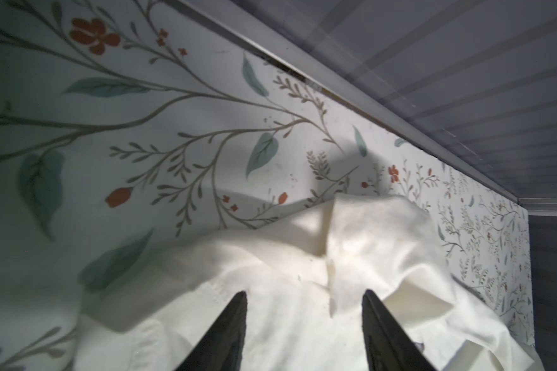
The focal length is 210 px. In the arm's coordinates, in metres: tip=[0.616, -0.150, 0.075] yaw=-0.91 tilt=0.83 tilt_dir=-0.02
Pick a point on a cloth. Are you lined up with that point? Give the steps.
Cloth: at (304, 265)
Going straight down, the gripper lands at: (260, 280)
Error right in the picture ≈ 0.028 m
Error up in the picture ≈ 0.006 m
Picture right, in the arm's axes = (cos(yaw), sin(yaw)) = (cos(-0.91), sin(-0.91)) = (0.614, -0.790)
Picture up, in the arm's axes = (-sin(yaw), cos(yaw)) = (0.790, 0.614)
Move = error right * picture right + error up * picture up = 0.028 * (0.614, -0.790) + 0.006 * (0.790, 0.614) = (0.022, -0.018) m
New position = tip + move = (0.616, -0.150) + (0.022, -0.018) = (0.638, -0.168) m
Distance to move = sqrt(0.022^2 + (-0.018)^2) = 0.028 m
Lined up (within 0.02 m)? 0.028 >= 0.02, so no
